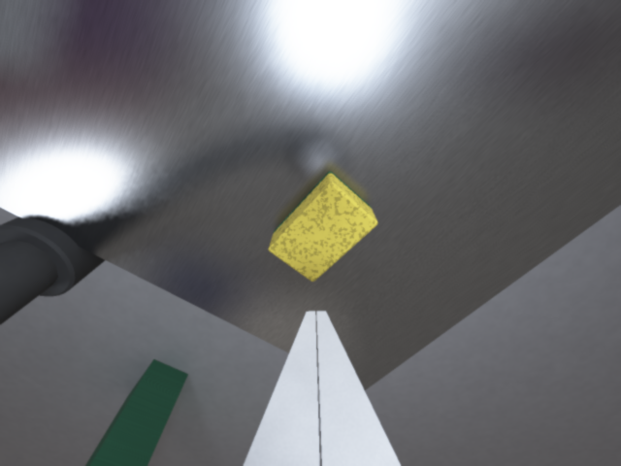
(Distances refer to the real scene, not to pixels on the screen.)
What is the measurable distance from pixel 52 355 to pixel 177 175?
2.28 m

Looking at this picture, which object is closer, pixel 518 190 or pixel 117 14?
pixel 117 14

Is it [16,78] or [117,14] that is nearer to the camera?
[117,14]

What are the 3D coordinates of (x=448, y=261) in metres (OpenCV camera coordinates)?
(0.150, 0.031, 0.300)

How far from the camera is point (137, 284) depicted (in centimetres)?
147.5

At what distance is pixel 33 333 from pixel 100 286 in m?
0.65

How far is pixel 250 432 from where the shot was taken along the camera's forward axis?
6.975 ft

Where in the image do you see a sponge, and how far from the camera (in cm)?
[322,227], 24.2 cm

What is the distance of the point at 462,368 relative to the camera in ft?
5.67

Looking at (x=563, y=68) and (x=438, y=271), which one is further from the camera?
(x=438, y=271)

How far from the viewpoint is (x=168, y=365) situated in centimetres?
177.1

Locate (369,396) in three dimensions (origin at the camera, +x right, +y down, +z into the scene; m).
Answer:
(0.398, 1.109, 1.884)

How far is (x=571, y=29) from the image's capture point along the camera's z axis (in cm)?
20.4

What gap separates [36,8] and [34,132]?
0.10 meters

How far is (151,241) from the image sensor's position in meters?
0.30

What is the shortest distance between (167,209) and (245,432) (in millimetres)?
2439

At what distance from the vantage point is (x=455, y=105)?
22.9cm

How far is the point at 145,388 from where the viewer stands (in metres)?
1.60
